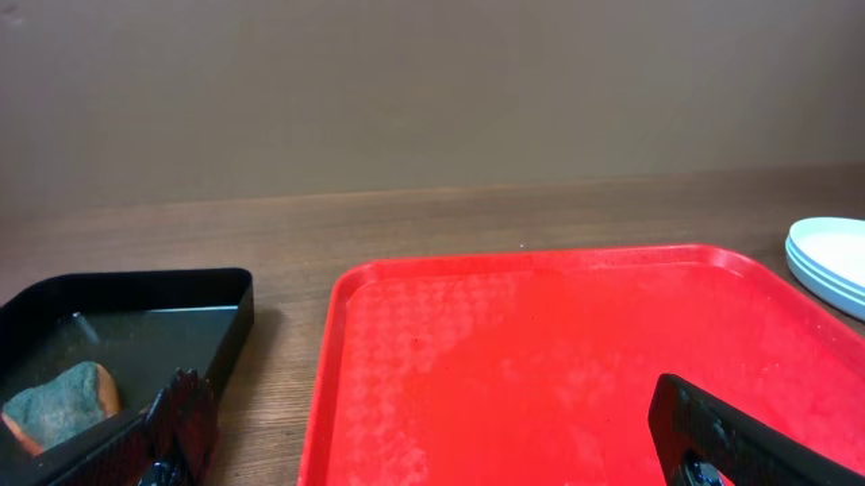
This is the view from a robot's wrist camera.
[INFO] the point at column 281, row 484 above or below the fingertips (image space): below
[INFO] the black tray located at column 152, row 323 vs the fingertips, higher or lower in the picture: higher
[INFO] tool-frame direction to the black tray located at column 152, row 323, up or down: down
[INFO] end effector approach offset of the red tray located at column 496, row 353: 0.198 meters
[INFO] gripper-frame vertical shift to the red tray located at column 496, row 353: down by 0.153 meters
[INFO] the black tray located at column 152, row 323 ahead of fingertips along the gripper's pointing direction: 0.232 meters
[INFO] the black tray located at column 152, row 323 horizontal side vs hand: left
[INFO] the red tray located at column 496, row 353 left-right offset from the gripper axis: right by 0.050 meters
